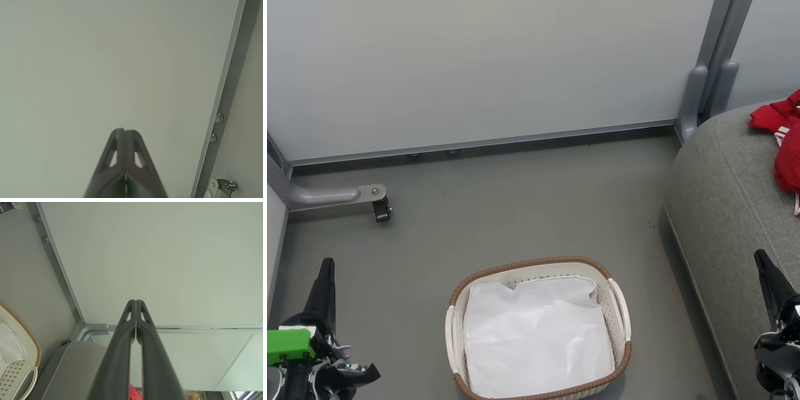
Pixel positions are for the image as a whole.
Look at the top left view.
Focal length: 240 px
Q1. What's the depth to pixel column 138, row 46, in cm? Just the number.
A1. 71.6

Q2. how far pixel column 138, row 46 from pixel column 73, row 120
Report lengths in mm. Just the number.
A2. 298

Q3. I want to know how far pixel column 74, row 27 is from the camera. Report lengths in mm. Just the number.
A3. 653

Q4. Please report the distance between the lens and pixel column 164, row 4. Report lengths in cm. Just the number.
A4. 68.7

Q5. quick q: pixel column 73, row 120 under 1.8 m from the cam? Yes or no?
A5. Yes

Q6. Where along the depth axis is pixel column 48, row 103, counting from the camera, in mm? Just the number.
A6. 710

